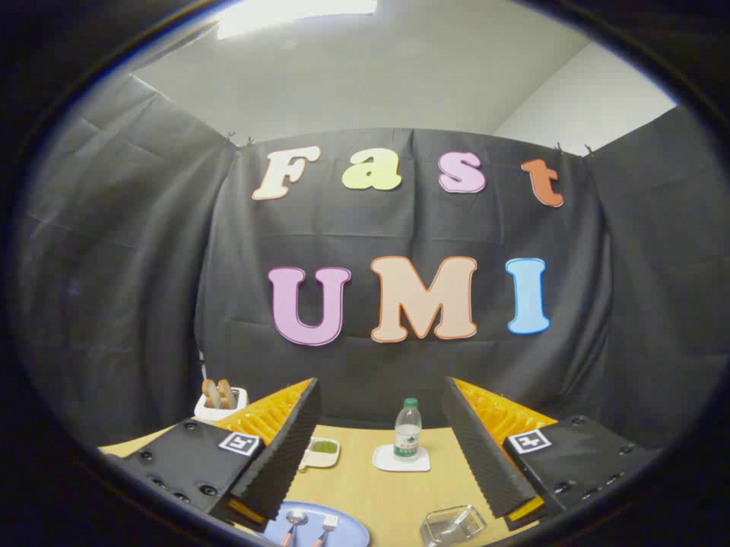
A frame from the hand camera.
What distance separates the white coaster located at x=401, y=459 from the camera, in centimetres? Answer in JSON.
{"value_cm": 42.1}

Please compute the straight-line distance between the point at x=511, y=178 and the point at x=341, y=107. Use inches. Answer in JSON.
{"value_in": 63.4}

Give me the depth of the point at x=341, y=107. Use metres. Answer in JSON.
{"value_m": 1.612}

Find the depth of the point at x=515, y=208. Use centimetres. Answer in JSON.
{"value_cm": 77.0}

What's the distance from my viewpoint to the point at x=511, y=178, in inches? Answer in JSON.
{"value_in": 31.5}

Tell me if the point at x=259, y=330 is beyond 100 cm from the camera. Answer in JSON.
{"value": false}

